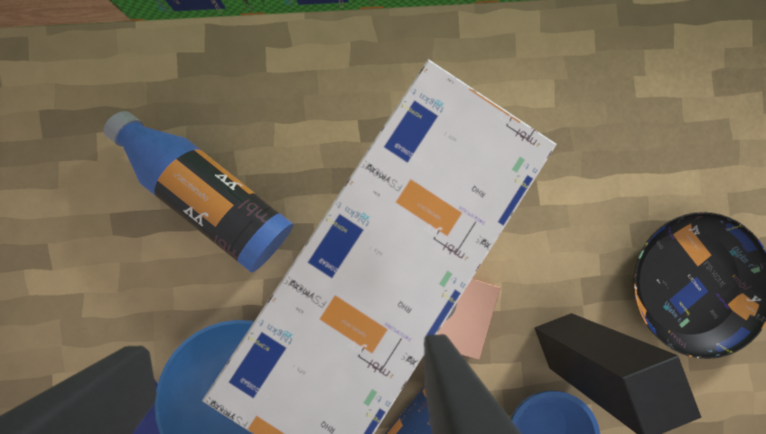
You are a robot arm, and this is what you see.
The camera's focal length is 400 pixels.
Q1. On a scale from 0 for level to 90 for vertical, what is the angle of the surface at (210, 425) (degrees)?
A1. approximately 40 deg

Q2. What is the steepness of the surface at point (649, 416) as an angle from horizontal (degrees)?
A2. approximately 0 deg

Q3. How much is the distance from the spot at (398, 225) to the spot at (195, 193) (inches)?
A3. approximately 9.8 inches

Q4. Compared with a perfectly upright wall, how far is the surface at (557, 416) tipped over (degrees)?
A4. approximately 89 deg

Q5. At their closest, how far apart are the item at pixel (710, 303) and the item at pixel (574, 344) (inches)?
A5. approximately 2.1 inches

